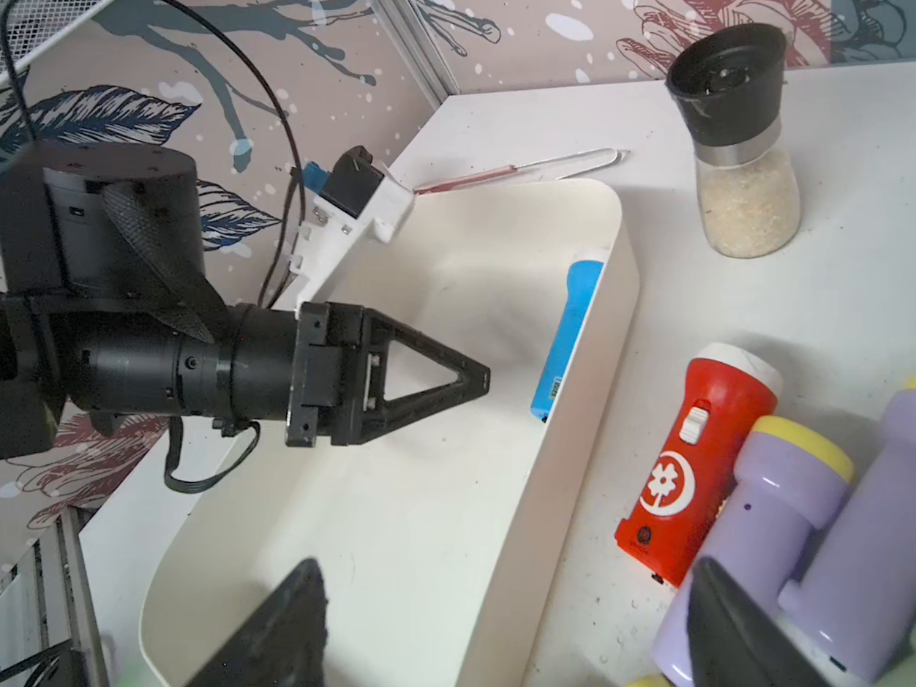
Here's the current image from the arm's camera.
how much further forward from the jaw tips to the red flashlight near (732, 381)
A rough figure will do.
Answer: 6 in.
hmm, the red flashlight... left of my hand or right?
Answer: Right.
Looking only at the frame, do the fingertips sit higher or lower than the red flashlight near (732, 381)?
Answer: Lower.
